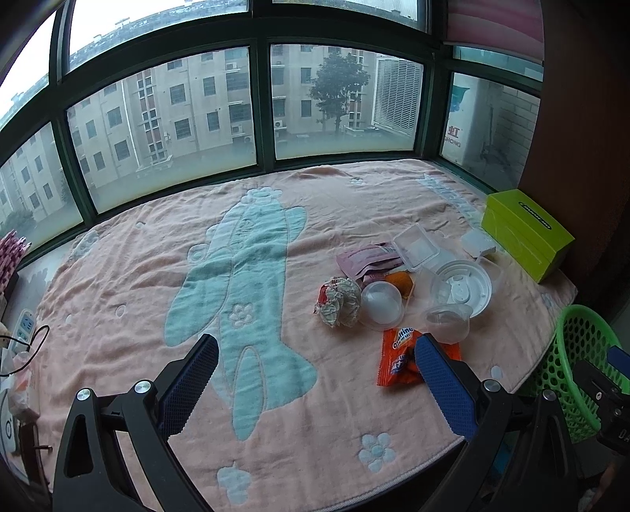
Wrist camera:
the spot at 258,296 camera depth ... 334 millimeters
direct distance the spot at 398,415–the spot at 280,268 ... 269 millimeters
the spot at 388,359/the spot at 423,144 farther from lens ... the spot at 423,144
foreground pick, the spot at 117,236 vs the spot at 280,268 ... the spot at 280,268
depth reading for the spot at 321,146 ... 714 millimeters
the spot at 321,146 distance from the spot at 388,359 ... 683 millimeters
distance camera to the spot at 398,415 ... 210 millimeters
Euclidean distance the spot at 117,236 to the spot at 423,144 ... 1050 millimeters
